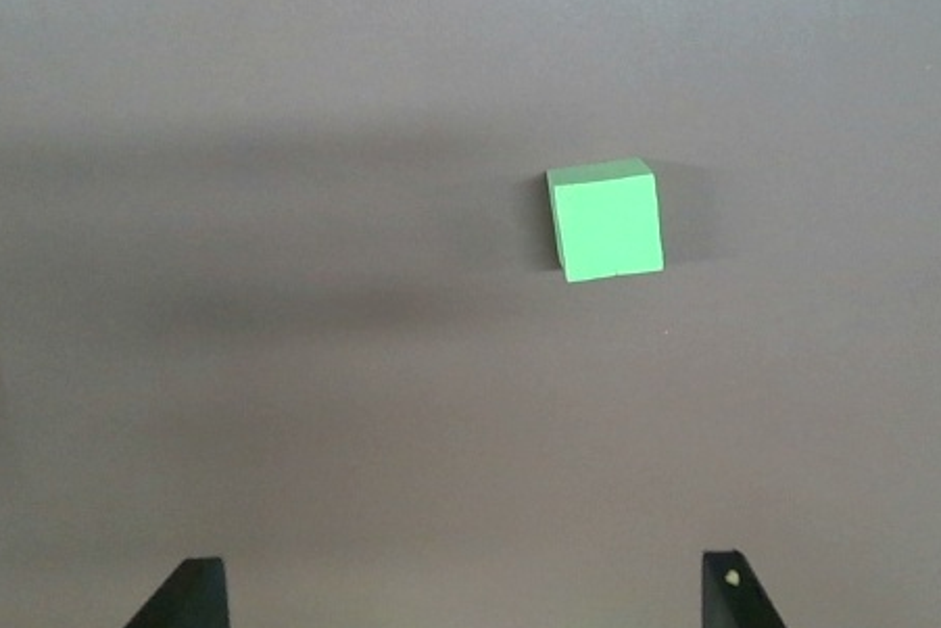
> is the gripper right of the green cube at pixel x=606, y=203
Answer yes or no.
No.
> How far should I advance the hand so its fingertips are level with the green cube at pixel x=606, y=203? Use inches. A rough figure will do. Just the number.
13
